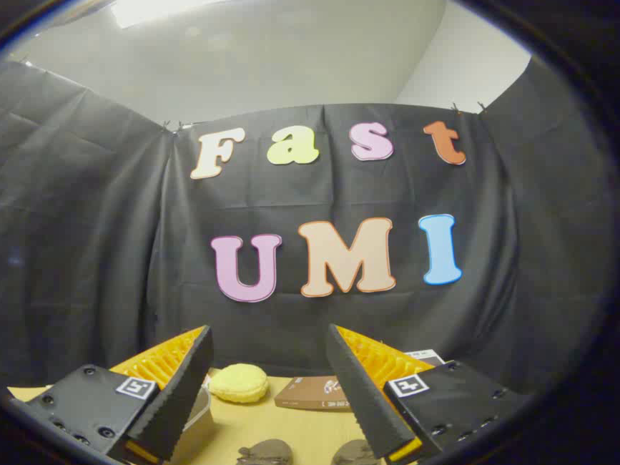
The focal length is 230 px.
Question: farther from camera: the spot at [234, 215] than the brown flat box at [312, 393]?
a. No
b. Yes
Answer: b

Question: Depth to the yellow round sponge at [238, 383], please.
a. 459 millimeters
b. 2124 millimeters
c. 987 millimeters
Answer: a

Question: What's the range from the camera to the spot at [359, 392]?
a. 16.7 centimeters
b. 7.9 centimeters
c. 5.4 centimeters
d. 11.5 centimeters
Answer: b

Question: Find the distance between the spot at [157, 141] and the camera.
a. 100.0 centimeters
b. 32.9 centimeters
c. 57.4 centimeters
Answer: a

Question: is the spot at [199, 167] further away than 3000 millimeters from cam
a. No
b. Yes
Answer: a

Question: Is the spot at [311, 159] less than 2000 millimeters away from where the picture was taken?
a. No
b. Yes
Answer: b

